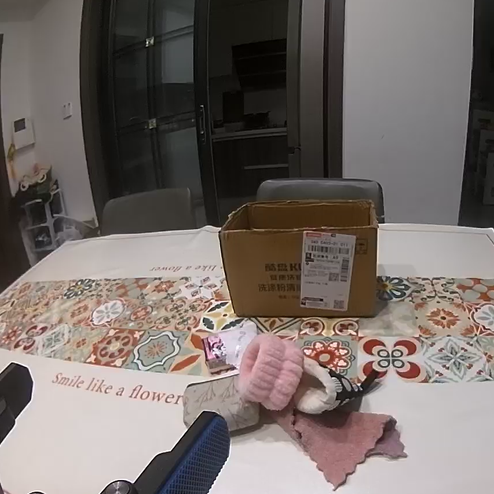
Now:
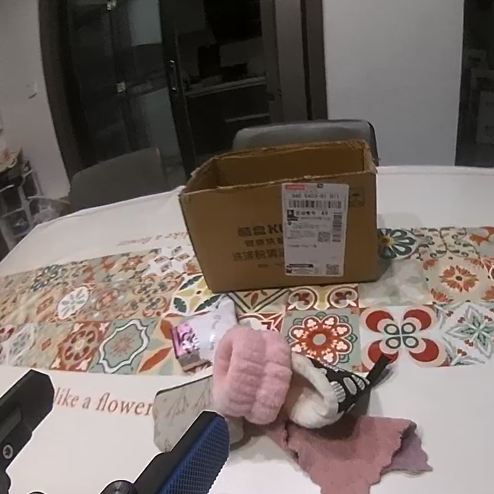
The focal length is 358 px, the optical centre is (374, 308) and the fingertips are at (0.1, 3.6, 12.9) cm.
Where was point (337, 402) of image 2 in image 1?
[335, 392]
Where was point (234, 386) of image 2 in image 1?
[259, 375]
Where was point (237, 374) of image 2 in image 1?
[262, 366]
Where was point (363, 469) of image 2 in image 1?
[352, 451]
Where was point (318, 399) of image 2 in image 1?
[321, 391]
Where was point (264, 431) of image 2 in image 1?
[275, 419]
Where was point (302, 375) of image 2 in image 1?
[310, 373]
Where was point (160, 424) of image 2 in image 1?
[189, 408]
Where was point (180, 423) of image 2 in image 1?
[206, 407]
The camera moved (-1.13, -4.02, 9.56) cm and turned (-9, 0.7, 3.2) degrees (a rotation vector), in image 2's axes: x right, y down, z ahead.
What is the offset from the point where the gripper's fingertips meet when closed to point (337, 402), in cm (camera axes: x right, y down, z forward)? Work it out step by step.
In image 1: (335, 392)
Lens distortion: small
Without the rotation = (335, 392) rotated by (9, -0.7, -3.2) degrees = (335, 337)
Disparity in y = 337 − 402 = -65 px
Pixels from centre = 337 − 308 = 29 px
Depth = (focal length × move down − pixels from centre × move ahead) ÷ disparity = (358 × (-4.02) − 29 × 9.56) ÷ (-65) = (-1439.16 − 277.24) ÷ (-65) = -1716.4 ÷ (-65) = 26.4 cm
Right of the camera ≈ -2.9 cm
Down from the camera ≈ 7.2 cm
Offset = (right, down, depth) − fingertips = (-2.9, 7.2, 26.4) − (0.1, 3.6, 12.9) = (-3.0, 3.6, 13.5) cm
Between the fingers? no
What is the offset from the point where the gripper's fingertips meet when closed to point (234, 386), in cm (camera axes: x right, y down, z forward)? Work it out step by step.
In image 1: (259, 375)
Lens distortion: large, but it mostly cancels out here
Without the rotation = (259, 375) rotated by (9, -0.7, -3.2) degrees = (259, 324)
Disparity in y = 324 − 386 = -62 px
Pixels from centre = 324 − 308 = 16 px
Depth = (focal length × move down − pixels from centre × move ahead) ÷ disparity = (358 × (-4.02) − 16 × 9.56) ÷ (-62) = (-1439.16 − 152.96) ÷ (-62) = -1592.12 ÷ (-62) = 25.7 cm
Right of the camera ≈ -10.8 cm
Down from the camera ≈ 6.0 cm
Offset = (right, down, depth) − fingertips = (-10.8, 6.0, 25.7) − (0.1, 3.6, 12.9) = (-10.9, 2.4, 12.8) cm
Between the fingers? no
